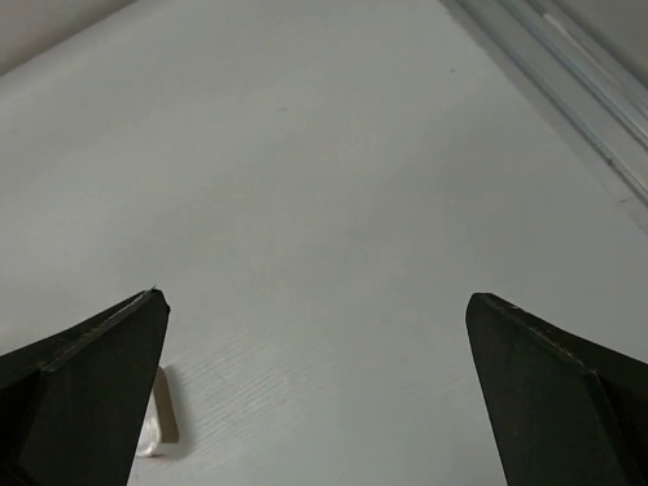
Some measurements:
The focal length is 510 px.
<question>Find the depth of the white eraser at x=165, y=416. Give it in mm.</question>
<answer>Its depth is about 358 millimeters.</answer>
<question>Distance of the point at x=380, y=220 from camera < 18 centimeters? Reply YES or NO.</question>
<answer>NO</answer>
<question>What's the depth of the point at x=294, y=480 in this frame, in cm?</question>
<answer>Looks like 34.0 centimeters.</answer>
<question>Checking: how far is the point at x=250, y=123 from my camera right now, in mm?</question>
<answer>458 millimeters or so.</answer>
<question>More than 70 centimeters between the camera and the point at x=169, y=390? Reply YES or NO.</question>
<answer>NO</answer>
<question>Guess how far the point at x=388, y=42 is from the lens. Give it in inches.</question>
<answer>18.1 inches from the camera.</answer>
